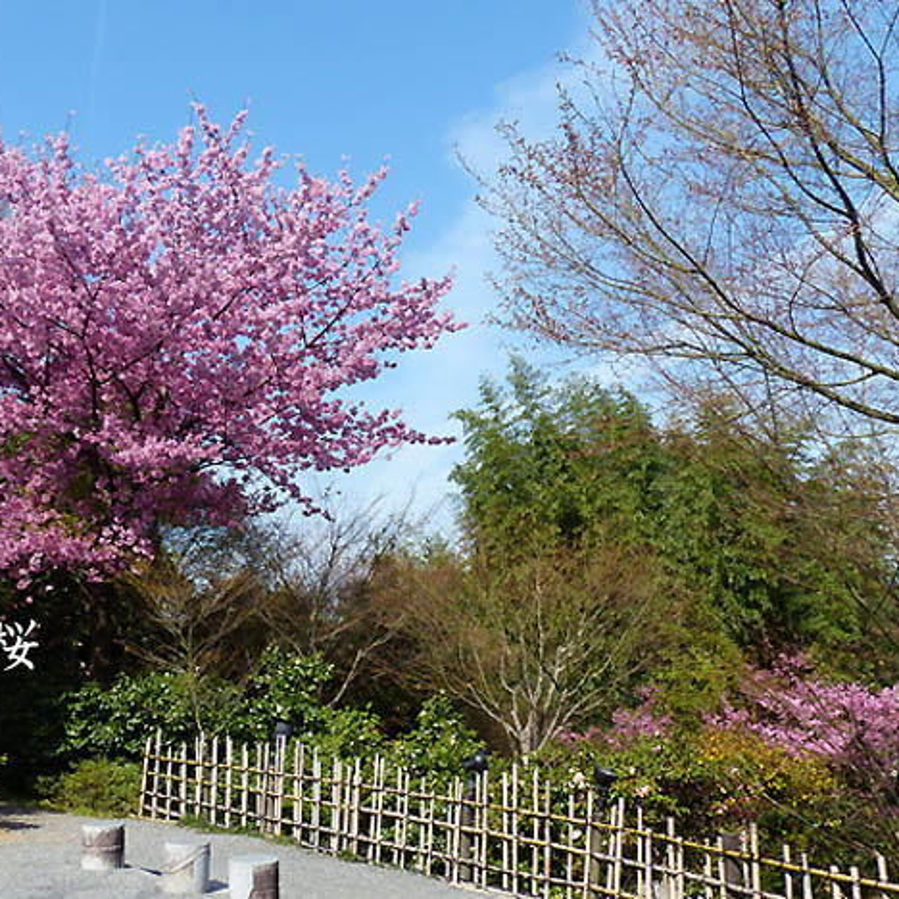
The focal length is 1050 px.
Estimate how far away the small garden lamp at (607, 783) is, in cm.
715.2
